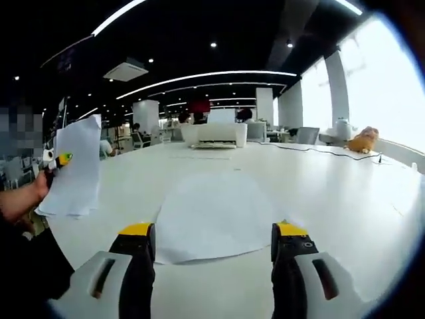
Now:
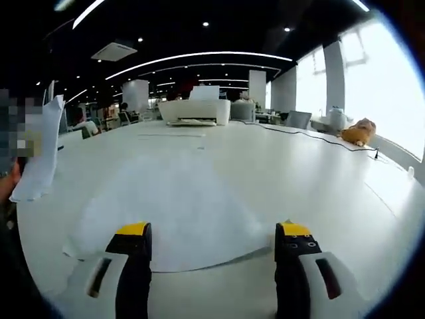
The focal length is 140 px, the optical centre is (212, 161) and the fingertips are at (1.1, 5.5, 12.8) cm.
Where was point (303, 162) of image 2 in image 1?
[316, 175]
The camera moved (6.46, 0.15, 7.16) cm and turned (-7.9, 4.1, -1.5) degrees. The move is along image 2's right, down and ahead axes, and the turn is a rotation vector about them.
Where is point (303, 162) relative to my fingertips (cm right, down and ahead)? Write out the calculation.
Match in image 1: (316, 175)
Lens distortion: too large to triangulate
Estimated depth ≈ 28.0 cm
Right of the camera ≈ 21.2 cm
Down from the camera ≈ 0.2 cm
From the fingertips = (right, down, depth) − fingertips = (21.2, 0.2, 28.0) − (1.1, 5.5, 12.8) = (20.1, -5.3, 15.2) cm
Between the fingers? no
